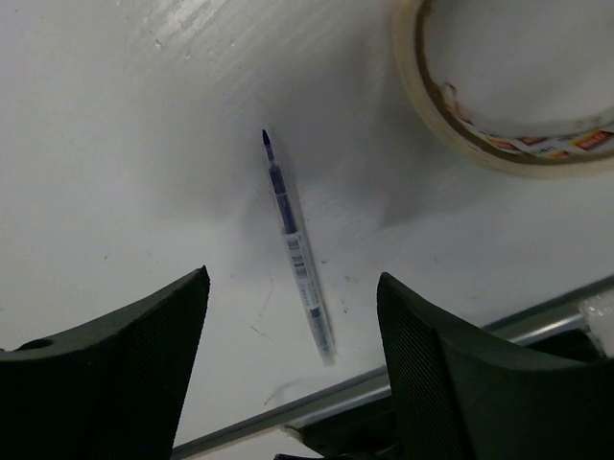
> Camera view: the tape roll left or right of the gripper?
right
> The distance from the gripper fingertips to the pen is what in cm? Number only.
3.2
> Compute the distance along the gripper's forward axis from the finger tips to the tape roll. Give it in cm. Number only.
2.8
